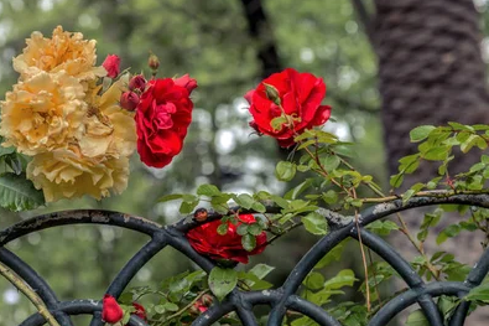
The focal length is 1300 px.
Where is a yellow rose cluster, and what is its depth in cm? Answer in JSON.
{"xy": [68, 119], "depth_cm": 118.7}
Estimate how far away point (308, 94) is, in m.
1.261
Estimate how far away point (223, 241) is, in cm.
122.0
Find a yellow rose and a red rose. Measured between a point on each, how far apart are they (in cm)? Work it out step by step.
Yellow rose: pixel (77, 175), depth ≈ 119.8 cm
Red rose: pixel (162, 122), depth ≈ 119.7 cm
Gap in the image plane ≈ 9.3 cm
Depth gap = 119.8 − 119.7 = 0.1 cm
Distance = √(gap in the image plane² + depth gap²) = √(9.3² + 0.1²) = 9.3 cm
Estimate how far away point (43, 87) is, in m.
1.189
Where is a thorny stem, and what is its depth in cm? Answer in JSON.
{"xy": [5, 275], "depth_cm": 123.2}
